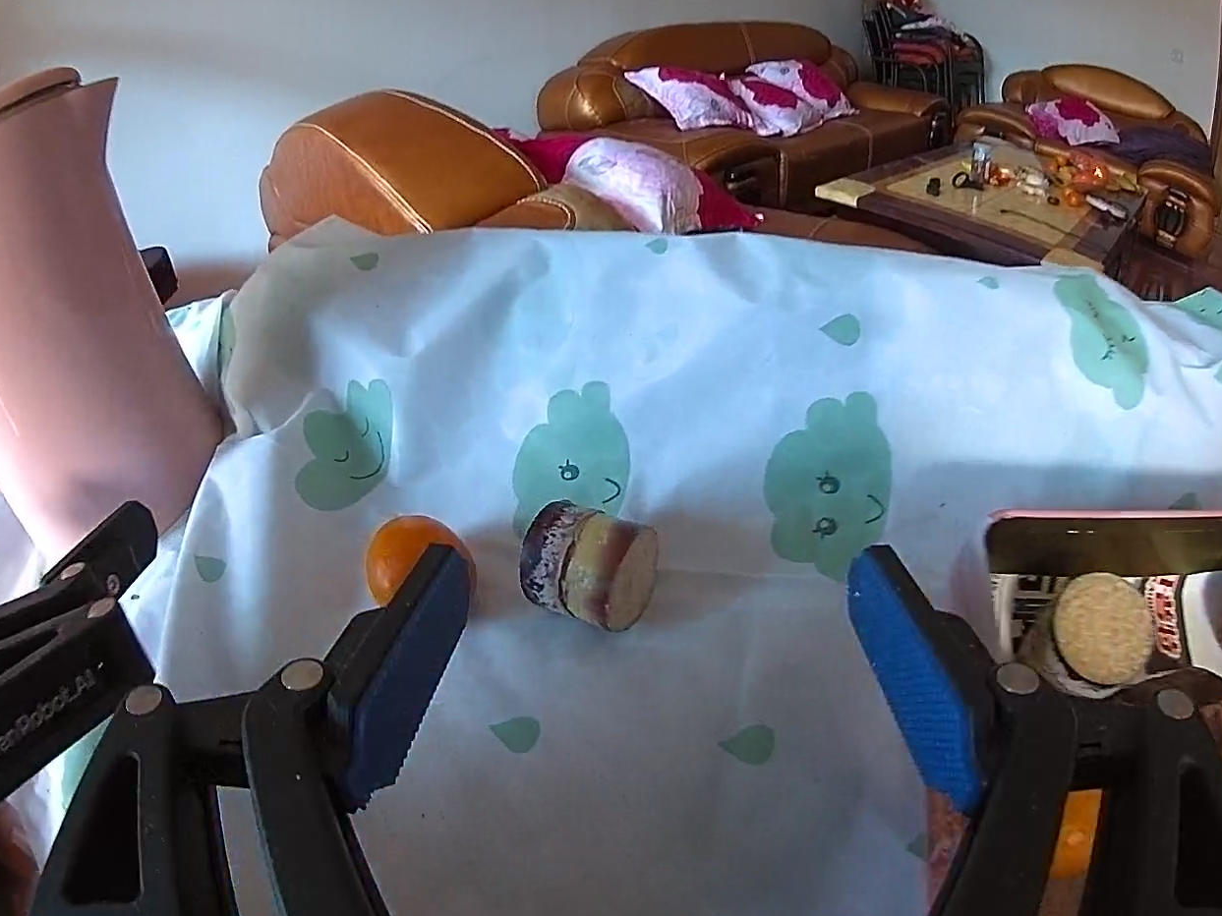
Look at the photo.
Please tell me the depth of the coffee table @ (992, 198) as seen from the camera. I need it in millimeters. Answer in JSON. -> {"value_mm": 1439}
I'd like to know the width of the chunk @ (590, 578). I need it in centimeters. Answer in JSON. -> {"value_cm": 4.1}
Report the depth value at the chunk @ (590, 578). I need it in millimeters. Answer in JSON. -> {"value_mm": 158}
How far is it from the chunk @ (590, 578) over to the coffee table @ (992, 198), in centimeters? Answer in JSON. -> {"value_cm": 170.5}
